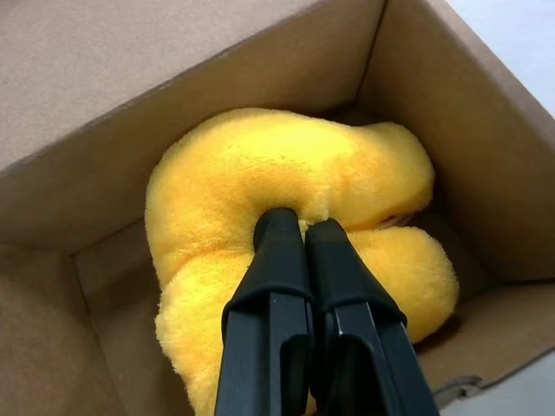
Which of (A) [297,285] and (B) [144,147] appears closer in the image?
(A) [297,285]

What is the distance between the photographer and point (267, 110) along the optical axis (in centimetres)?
11.0

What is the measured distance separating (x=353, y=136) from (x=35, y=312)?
0.123m

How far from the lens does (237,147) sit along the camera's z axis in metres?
0.096

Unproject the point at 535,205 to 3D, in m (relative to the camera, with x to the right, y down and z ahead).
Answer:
(0.071, -0.001, 0.093)

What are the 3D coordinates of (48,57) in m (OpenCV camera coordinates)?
(-0.066, -0.044, 0.097)

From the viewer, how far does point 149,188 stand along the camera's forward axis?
10.6 centimetres

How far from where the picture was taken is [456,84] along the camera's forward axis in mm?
96

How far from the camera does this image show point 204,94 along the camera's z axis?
0.097 m

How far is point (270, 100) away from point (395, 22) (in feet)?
0.147

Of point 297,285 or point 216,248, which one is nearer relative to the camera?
point 297,285

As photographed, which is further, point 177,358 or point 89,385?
point 89,385

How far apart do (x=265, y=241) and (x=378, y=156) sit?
5.0cm

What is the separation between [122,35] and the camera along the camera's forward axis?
9.5 centimetres

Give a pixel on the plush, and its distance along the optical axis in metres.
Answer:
(286,165), 0.094 metres

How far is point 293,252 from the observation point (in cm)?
7.1

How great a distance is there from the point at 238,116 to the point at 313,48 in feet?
0.102

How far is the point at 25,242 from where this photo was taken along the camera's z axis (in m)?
0.125
